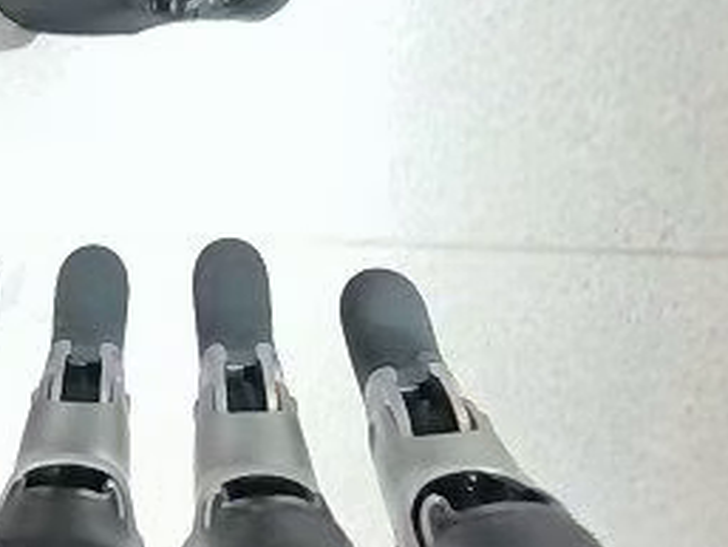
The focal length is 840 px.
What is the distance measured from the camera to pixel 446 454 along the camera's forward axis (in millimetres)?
101

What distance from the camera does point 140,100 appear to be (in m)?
0.501

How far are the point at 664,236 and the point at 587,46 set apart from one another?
133 millimetres

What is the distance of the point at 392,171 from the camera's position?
561 millimetres

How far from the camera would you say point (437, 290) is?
1.930 feet

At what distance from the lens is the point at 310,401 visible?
1.902ft

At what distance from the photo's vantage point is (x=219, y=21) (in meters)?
0.507

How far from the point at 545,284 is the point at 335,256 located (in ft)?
0.451

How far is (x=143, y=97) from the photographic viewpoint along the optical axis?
50.1 centimetres

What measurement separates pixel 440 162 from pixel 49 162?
244 mm

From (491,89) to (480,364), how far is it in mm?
177

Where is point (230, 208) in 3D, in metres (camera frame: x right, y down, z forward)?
(-0.081, -0.041, 0.534)

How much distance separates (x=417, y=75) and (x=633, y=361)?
24.3 cm

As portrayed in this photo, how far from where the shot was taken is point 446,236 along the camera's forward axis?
582mm

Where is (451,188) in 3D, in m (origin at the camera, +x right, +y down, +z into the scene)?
(0.051, -0.053, 0.575)

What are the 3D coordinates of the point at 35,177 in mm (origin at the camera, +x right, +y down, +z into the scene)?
(-195, -61, 487)

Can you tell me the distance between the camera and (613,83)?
591 millimetres
